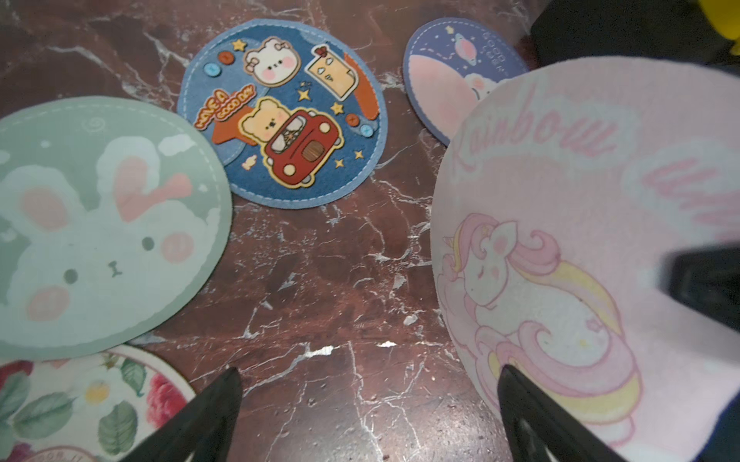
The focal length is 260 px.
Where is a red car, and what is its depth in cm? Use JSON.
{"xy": [306, 138], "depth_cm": 23.5}
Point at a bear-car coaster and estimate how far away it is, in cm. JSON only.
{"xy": [281, 95], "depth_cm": 23.9}
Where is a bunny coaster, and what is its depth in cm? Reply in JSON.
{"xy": [458, 60], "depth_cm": 30.4}
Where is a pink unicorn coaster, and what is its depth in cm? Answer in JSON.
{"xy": [589, 172], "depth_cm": 9.3}
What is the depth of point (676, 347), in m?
0.088
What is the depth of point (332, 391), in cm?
19.5
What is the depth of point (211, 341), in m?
0.184
